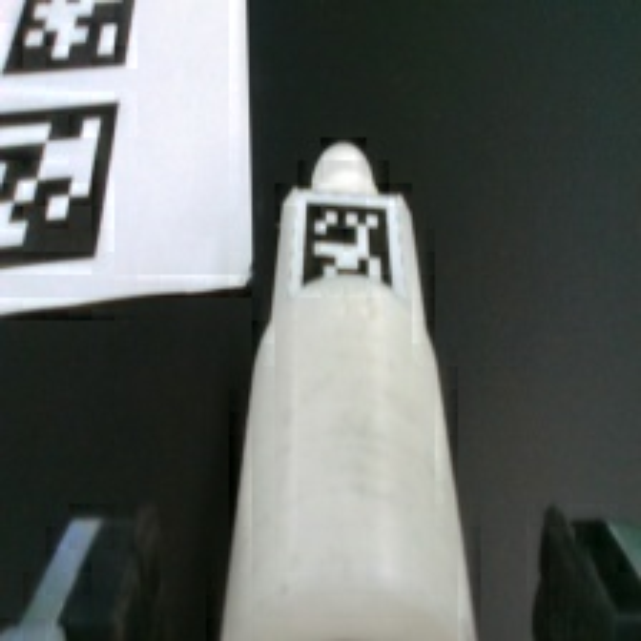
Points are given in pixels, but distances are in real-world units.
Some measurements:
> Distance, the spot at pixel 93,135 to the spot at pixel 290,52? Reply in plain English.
From the spot at pixel 93,135 to the spot at pixel 290,52 it is 0.077 meters.
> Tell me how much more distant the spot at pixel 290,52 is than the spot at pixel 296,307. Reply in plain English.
In this image, the spot at pixel 290,52 is behind the spot at pixel 296,307 by roughly 0.100 meters.
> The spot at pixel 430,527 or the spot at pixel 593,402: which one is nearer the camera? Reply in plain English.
The nearer to the camera, of the spot at pixel 430,527 and the spot at pixel 593,402, is the spot at pixel 430,527.
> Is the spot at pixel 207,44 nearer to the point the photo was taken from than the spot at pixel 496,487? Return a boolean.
False
